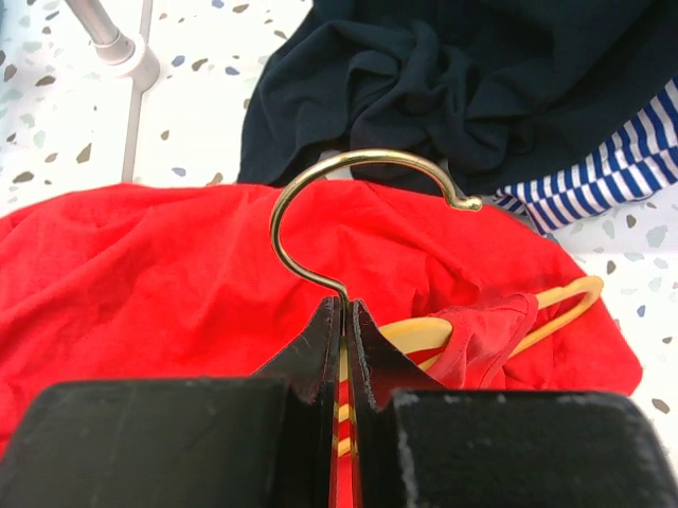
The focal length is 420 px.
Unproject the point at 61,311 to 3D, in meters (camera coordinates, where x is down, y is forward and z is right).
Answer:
(0.035, 0.280, -0.194)

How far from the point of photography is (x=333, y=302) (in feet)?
0.460

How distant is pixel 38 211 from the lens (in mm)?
296

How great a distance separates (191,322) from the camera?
30.0 centimetres

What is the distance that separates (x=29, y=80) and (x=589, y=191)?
0.513 metres

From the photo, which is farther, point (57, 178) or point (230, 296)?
point (57, 178)

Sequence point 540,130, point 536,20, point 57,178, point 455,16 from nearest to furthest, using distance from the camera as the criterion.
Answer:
point 536,20 < point 540,130 < point 455,16 < point 57,178

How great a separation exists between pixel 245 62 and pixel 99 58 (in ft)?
0.432

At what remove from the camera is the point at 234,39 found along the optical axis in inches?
16.66

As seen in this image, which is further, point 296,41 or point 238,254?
point 296,41

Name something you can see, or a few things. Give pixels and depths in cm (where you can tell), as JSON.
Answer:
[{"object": "hanger", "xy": [418, 333]}, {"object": "blue-striped garment", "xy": [625, 170], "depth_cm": 25.8}]

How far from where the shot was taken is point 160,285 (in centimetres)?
30.0

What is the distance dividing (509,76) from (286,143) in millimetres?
172

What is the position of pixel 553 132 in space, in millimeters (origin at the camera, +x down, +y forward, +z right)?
(-85, 274, 137)

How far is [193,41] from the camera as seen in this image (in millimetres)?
423

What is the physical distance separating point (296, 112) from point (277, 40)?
0.452ft

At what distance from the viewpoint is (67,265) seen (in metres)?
0.291

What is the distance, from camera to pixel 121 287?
0.960 feet
